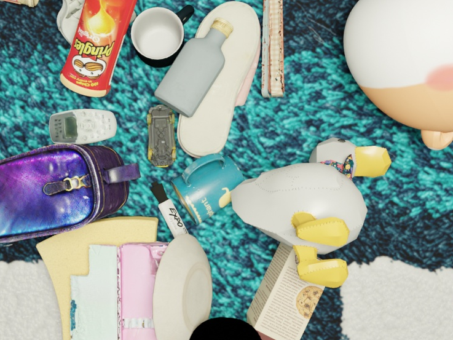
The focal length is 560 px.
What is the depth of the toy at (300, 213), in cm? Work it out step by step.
Endpoints: (352, 142), (299, 279)
True span ~ 22.1 cm
Span in the image = sqrt((352 - 299)**2 + (279 - 142)**2) = 147 px
Distance from the camera = focal length * true span / span in the image = 560 * 22.1 / 147 = 84.2 cm
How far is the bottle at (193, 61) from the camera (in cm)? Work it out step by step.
Endpoints: (225, 20), (170, 108)
True span ~ 16.5 cm
Span in the image = sqrt((225 - 170)**2 + (108 - 20)**2) = 104 px
Distance from the camera = focal length * true span / span in the image = 560 * 16.5 / 104 = 88.8 cm
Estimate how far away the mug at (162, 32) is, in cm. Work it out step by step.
Endpoints: (191, 5), (141, 60)
True span ~ 12.3 cm
Span in the image = sqrt((191 - 141)**2 + (60 - 5)**2) = 74 px
Distance from the camera = focal length * true span / span in the image = 560 * 12.3 / 74 = 93.1 cm
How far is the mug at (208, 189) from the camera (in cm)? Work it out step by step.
Endpoints: (181, 204), (236, 164)
True span ~ 10.8 cm
Span in the image = sqrt((236 - 181)**2 + (204 - 164)**2) = 68 px
Distance from the camera = focal length * true span / span in the image = 560 * 10.8 / 68 = 88.9 cm
